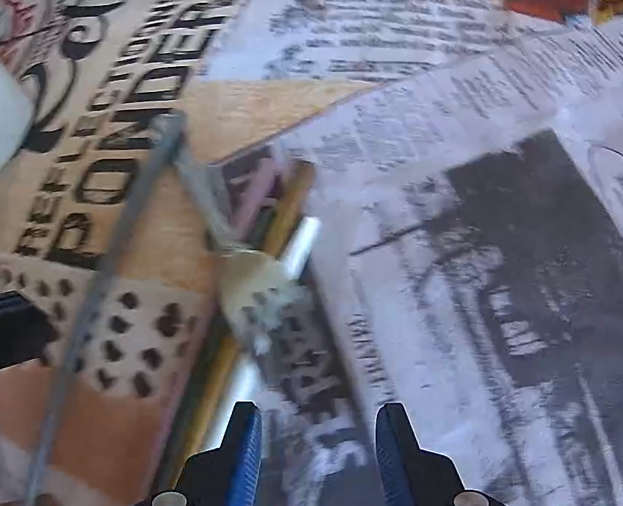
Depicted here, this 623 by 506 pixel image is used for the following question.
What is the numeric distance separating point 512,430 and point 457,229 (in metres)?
0.071

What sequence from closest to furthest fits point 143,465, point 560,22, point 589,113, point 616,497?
1. point 616,497
2. point 143,465
3. point 589,113
4. point 560,22

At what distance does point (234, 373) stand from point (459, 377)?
0.074 metres

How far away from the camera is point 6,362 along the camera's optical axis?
0.380 feet

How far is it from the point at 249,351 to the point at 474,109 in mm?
134

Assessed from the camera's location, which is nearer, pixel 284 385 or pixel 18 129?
pixel 284 385

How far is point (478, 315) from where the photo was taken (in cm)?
14.0

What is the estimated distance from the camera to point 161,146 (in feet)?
0.679

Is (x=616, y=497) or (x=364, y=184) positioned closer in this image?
(x=616, y=497)

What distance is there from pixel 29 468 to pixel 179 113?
181 millimetres

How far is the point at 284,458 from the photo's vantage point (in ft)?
0.442

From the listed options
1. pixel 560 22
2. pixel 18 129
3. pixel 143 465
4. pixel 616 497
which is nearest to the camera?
pixel 616 497

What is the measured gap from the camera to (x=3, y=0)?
0.326 metres

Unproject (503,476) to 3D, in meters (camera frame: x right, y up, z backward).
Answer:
(0.059, -0.067, -0.118)

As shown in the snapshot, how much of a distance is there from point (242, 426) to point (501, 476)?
8.1 cm

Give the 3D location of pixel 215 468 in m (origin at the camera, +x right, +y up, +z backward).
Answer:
(-0.020, -0.044, -0.084)

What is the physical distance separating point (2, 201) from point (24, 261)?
5.9 cm

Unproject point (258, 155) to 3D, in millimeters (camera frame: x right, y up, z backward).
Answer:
(-23, 42, -191)

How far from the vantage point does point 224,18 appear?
0.810ft

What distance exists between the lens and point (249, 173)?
187 mm

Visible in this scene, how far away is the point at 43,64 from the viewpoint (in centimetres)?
28.8

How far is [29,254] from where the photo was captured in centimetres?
20.1

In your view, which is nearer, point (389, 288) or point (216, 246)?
point (389, 288)
